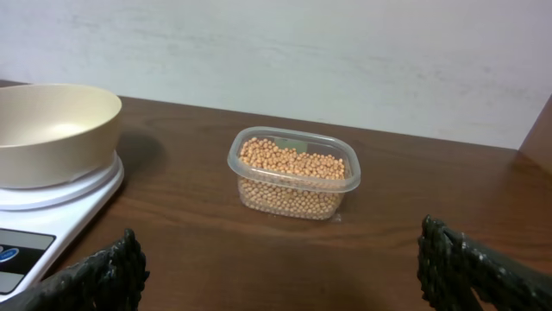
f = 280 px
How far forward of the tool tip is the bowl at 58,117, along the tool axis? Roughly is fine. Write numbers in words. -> two hundred eighty-two millimetres
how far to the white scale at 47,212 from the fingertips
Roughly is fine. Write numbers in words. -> two hundred ninety-eight millimetres
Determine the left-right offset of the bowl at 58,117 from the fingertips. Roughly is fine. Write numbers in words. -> left two hundred eighty-eight millimetres
